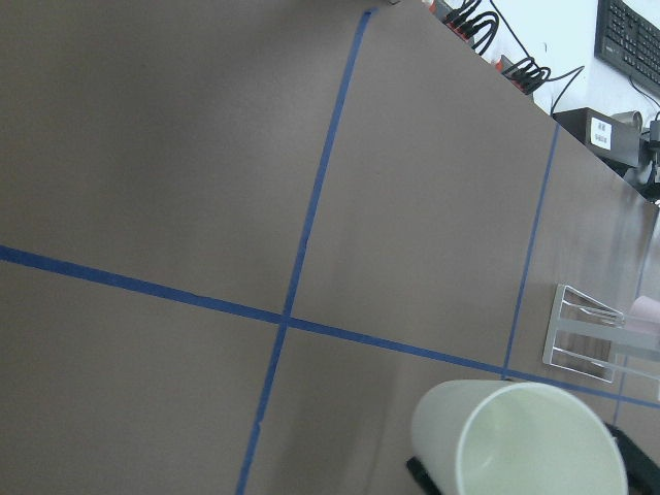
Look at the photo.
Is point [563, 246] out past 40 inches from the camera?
no

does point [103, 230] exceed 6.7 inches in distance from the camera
yes

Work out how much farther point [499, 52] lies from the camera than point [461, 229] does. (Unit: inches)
about 6.4 inches

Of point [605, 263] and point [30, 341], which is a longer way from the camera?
point [605, 263]

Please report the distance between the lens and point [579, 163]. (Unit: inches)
about 31.7 inches

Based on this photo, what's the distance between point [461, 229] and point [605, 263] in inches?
about 16.2 inches

